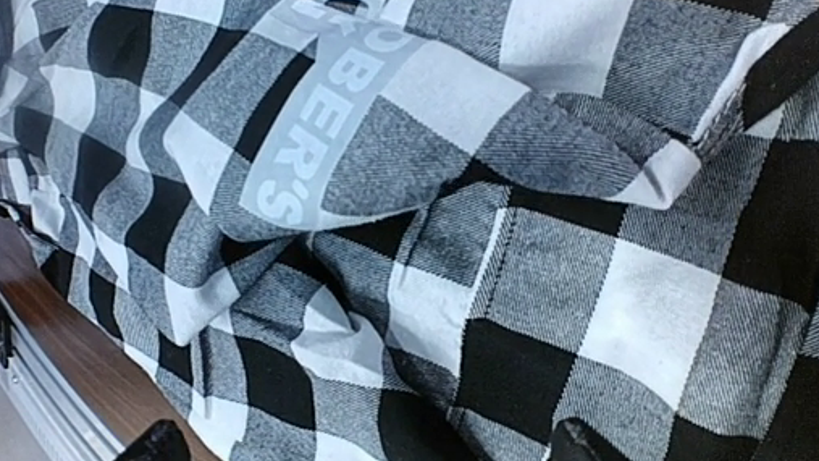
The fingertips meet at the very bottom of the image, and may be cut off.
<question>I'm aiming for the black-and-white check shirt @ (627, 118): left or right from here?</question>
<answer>right</answer>
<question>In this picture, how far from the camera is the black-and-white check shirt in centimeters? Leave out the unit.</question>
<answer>12.0</answer>
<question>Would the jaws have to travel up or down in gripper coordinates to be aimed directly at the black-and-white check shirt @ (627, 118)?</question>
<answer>up</answer>
